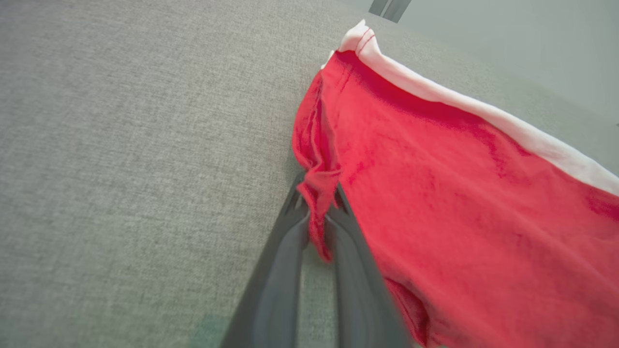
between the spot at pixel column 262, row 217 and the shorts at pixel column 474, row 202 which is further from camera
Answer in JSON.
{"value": "shorts at pixel column 474, row 202"}
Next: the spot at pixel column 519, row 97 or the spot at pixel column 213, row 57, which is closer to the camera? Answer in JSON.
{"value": "spot at pixel column 213, row 57"}
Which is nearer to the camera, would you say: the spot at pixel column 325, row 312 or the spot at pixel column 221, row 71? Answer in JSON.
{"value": "spot at pixel column 325, row 312"}
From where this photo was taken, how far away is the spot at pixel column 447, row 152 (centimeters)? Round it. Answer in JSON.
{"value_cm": 16}
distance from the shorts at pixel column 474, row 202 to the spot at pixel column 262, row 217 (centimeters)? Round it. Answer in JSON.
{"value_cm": 12}
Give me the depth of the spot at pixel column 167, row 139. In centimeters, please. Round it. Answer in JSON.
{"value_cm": 12}
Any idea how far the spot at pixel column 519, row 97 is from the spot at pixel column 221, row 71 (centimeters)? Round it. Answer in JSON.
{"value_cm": 33}
